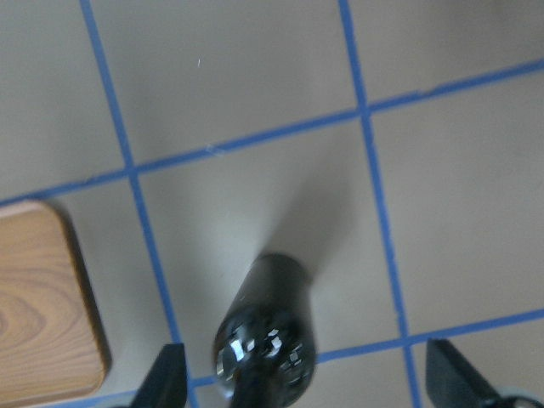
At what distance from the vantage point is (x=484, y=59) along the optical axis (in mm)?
371

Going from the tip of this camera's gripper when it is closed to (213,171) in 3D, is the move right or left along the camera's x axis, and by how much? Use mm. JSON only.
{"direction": "left", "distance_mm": 73}

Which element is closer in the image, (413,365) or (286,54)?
(286,54)

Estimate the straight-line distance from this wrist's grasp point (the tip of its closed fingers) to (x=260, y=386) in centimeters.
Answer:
7.4

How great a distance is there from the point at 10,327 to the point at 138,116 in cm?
28.1

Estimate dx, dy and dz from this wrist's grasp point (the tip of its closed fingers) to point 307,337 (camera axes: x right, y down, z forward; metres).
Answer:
(0.010, 0.030, 0.100)

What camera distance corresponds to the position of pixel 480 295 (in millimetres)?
406

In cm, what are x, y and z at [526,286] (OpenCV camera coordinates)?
(25.8, 8.4, 40.2)

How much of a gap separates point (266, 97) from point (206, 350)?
0.911 feet

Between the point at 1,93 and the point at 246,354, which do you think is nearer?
the point at 246,354

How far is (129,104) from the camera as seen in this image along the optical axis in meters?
0.40

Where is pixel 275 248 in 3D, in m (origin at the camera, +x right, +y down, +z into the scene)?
(0.002, 0.046, 0.411)

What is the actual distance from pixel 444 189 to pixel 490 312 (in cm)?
14.0

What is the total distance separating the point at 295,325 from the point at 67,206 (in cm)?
29.2

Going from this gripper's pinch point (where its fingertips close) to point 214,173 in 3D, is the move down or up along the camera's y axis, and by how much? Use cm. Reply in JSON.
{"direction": "up", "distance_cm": 8.9}

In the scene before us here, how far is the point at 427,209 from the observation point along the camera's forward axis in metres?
0.40

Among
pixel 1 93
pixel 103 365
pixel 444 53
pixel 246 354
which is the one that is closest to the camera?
pixel 246 354

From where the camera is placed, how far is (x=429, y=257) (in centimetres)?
40.3

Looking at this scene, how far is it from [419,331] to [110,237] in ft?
1.12

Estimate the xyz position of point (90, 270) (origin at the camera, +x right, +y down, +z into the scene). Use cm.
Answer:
(-19.8, 7.2, 42.7)

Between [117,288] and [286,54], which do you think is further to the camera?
[117,288]

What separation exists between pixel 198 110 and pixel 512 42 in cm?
30.5

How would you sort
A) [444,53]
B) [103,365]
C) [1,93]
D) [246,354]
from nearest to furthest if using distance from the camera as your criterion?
[246,354], [444,53], [1,93], [103,365]

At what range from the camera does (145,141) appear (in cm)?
40.3

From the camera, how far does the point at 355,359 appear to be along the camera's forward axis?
1.392 ft

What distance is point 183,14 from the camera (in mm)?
382

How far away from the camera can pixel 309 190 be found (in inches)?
15.76
